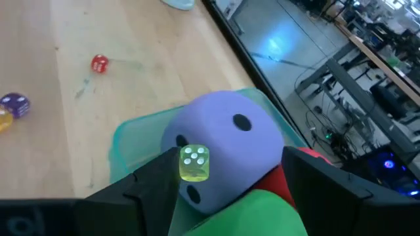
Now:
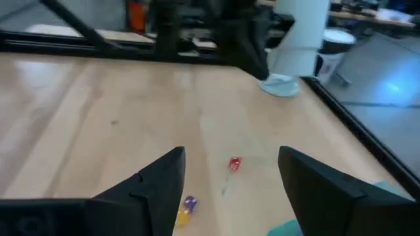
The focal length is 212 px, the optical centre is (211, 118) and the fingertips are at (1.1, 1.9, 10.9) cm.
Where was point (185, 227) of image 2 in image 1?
[6, 132]
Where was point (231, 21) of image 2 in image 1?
out of view
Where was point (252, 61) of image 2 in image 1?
out of view
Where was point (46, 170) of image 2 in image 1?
out of view
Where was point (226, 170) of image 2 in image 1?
[88, 70]
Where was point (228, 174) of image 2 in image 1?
[88, 76]
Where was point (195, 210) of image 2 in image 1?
[24, 112]
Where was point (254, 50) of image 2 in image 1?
out of view
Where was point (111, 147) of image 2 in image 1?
out of view
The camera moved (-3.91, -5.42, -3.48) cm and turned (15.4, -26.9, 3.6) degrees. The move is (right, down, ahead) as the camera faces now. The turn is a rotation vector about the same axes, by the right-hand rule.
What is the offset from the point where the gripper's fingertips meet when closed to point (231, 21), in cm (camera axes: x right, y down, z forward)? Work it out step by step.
Same point in image 1: out of view, so can't triangulate
Estimated depth ~ 26.5 cm
Right of the camera ~ 2.6 cm
Down from the camera ~ -12.3 cm
From the fingertips = (right, down, depth) - fingertips = (2.6, -12.3, 26.5) - (1.1, 1.9, 10.9) = (1.5, -14.2, 15.6) cm
Would the fingertips close on that exact spot? no
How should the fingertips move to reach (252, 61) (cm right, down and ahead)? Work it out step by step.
Same point in image 1: out of view, so can't triangulate
Estimated depth ~ 26.6 cm
Right of the camera ~ 5.3 cm
Down from the camera ~ -7.2 cm
From the fingertips = (right, down, depth) - fingertips = (5.3, -7.2, 26.6) - (1.1, 1.9, 10.9) = (4.2, -9.1, 15.7) cm
Would the fingertips close on that exact spot? no
